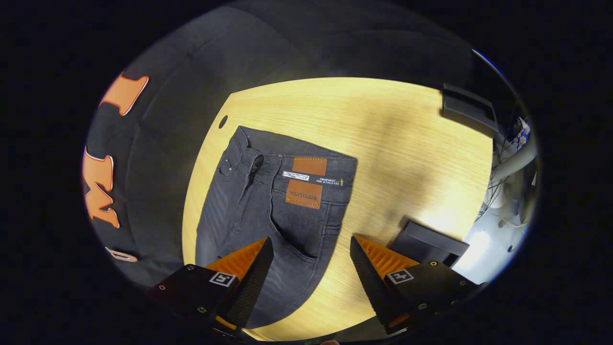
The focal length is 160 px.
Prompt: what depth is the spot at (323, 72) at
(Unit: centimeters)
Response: Roughly 50.4 cm

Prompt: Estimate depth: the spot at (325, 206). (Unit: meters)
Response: Roughly 0.156 m

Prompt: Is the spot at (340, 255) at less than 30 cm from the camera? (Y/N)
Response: Y

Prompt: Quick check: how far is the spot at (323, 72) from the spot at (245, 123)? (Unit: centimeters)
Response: Roughly 45.0 cm

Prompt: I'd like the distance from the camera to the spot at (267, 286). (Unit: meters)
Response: Roughly 0.165 m

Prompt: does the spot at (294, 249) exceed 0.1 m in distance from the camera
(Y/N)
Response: Y

